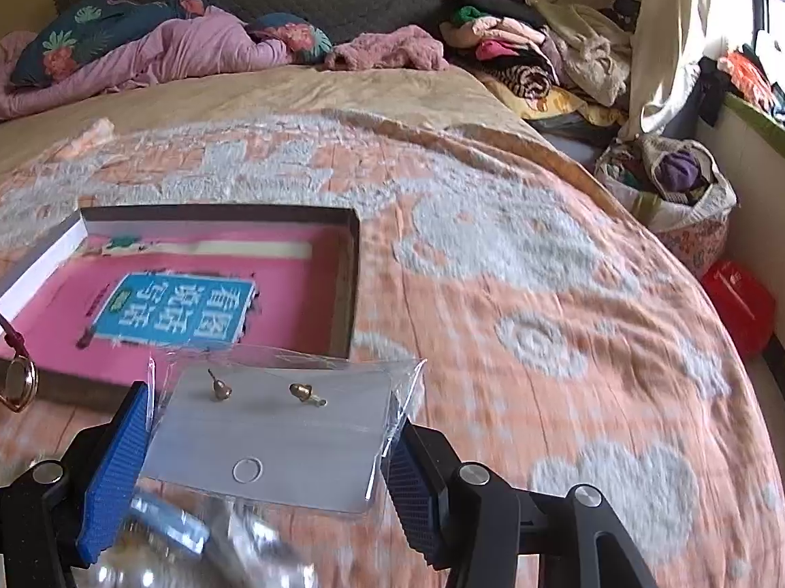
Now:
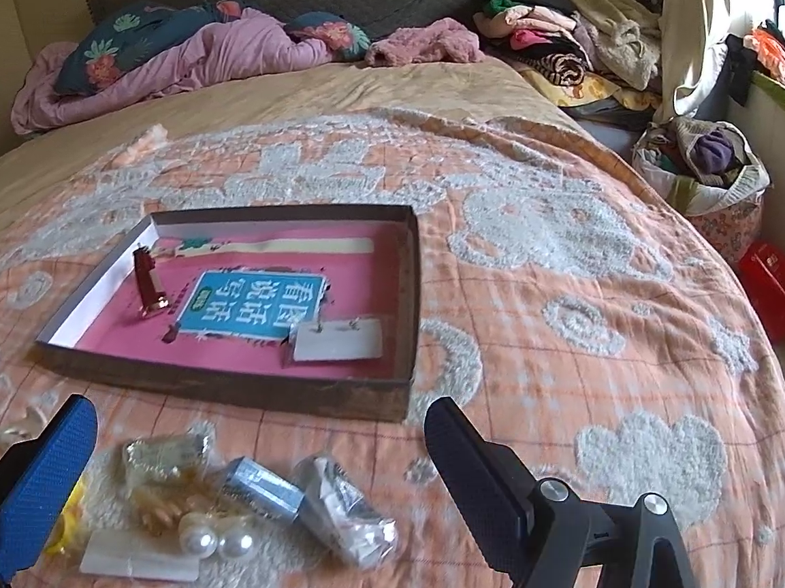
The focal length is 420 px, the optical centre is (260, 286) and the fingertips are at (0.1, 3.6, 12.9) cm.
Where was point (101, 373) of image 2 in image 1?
[12, 379]
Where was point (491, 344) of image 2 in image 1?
[436, 363]
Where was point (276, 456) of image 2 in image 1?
[187, 482]
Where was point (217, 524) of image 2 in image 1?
[115, 558]
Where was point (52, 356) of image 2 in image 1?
out of view
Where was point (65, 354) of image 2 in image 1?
out of view
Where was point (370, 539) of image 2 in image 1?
[285, 585]
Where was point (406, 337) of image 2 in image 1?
[339, 351]
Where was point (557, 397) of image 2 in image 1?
[510, 424]
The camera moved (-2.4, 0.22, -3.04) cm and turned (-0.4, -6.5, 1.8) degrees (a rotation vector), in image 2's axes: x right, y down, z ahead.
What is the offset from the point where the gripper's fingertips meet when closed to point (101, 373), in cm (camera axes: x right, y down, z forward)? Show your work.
Same point in image 1: (12, 379)
Lens distortion: too large to triangulate
Depth by eye ≈ 31.3 cm
Right of the camera ≈ -12.7 cm
Down from the camera ≈ 6.9 cm
Offset = (right, down, depth) − fingertips = (-12.7, 6.9, 31.3) − (0.1, 3.6, 12.9) = (-12.8, 3.3, 18.4) cm
Between the fingers? no
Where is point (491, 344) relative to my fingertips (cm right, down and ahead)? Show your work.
Same point in image 1: (436, 363)
Lens distortion: too large to triangulate
Depth by eye ≈ 27.3 cm
Right of the camera ≈ 17.1 cm
Down from the camera ≈ 4.2 cm
Offset = (right, down, depth) − fingertips = (17.1, 4.2, 27.3) − (0.1, 3.6, 12.9) = (17.0, 0.6, 14.4) cm
Between the fingers? no
